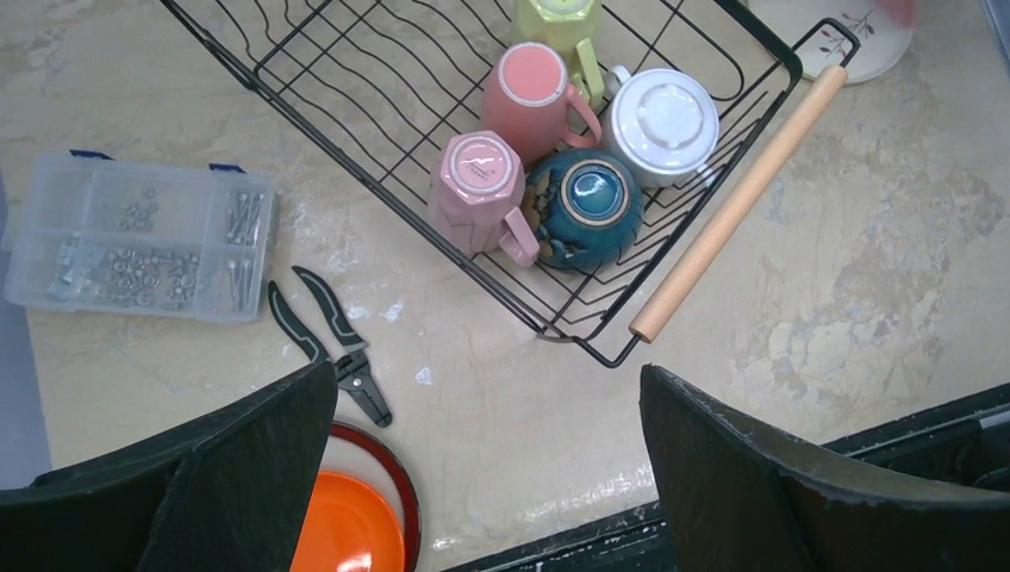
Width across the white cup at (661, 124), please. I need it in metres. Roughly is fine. 0.11 m.
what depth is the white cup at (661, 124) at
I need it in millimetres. 477 mm.
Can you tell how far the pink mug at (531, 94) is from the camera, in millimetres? 417 mm.
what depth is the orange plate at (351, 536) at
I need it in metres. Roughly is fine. 0.46 m.
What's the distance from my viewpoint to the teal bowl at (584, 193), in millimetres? 446 mm.
